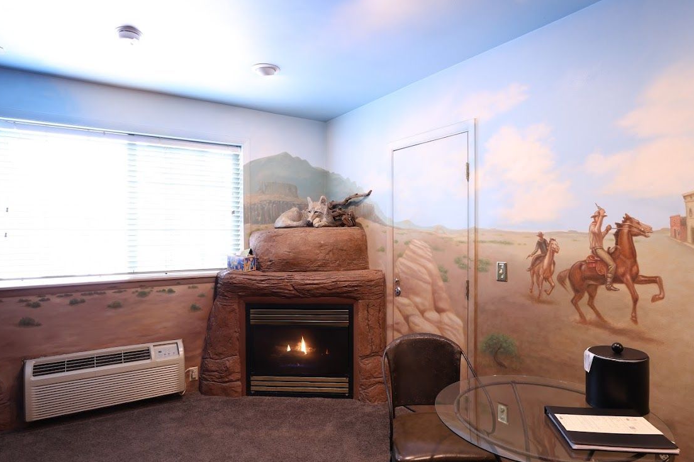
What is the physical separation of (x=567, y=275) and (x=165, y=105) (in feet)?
11.3

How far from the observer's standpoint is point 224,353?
3417 millimetres

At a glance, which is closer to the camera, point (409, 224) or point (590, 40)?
point (590, 40)

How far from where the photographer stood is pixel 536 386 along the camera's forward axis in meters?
1.93

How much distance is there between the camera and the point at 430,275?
122 inches

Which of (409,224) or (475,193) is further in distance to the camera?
(409,224)

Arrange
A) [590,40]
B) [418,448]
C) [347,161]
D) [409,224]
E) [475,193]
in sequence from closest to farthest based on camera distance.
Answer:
1. [418,448]
2. [590,40]
3. [475,193]
4. [409,224]
5. [347,161]

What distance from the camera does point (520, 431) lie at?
1.48 meters

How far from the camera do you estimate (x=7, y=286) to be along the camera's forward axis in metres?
2.87

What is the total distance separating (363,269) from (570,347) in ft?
6.03

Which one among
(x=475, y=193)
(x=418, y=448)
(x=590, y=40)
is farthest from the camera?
(x=475, y=193)

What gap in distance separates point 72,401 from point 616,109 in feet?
13.2

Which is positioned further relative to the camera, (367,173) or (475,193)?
(367,173)

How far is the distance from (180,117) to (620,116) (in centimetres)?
337

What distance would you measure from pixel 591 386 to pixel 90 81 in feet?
13.0

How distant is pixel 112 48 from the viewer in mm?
2619

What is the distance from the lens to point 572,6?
215 centimetres

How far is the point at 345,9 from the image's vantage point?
7.11ft

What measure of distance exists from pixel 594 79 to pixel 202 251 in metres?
3.34

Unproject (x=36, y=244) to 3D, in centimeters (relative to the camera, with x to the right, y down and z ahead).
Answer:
(-244, 11, 308)

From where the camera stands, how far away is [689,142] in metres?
1.80

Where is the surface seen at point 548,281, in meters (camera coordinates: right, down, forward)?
(1.19, 0.30, 2.32)

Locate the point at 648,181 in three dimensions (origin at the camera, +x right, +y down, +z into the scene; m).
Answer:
(1.47, -0.24, 1.92)
